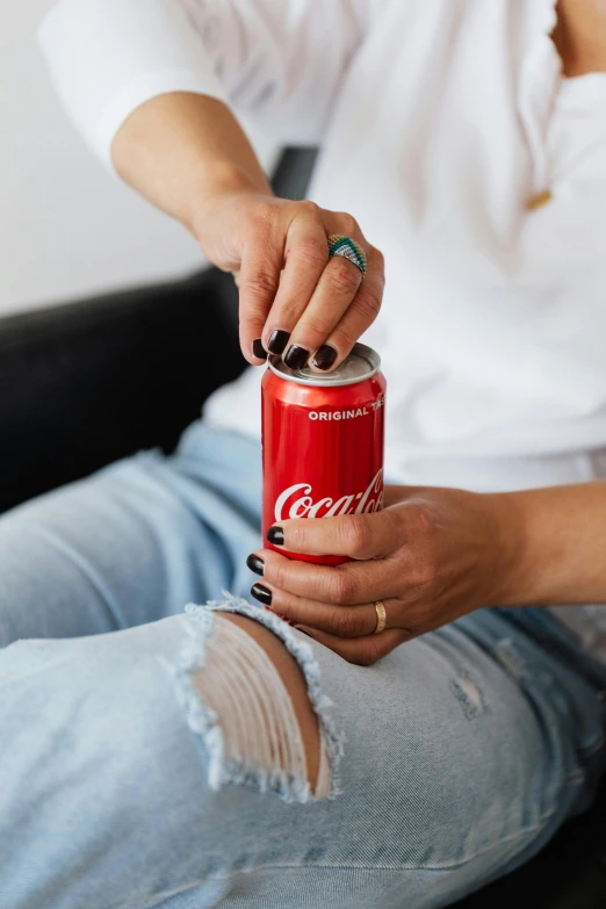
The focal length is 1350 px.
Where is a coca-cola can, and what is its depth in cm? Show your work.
Pixel: (323, 444)
Edges: (302, 560), (358, 344)
Apparent span = √((358 − 302)² + (560 − 344)²) = 223 px
Actual span ≈ 11.7 cm
Depth = focal length × actual span ÷ apparent span = 1350 × 11.7 ÷ 223 = 70.8 cm
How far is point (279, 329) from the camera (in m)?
0.712
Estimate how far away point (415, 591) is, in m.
0.755
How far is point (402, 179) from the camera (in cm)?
95.0
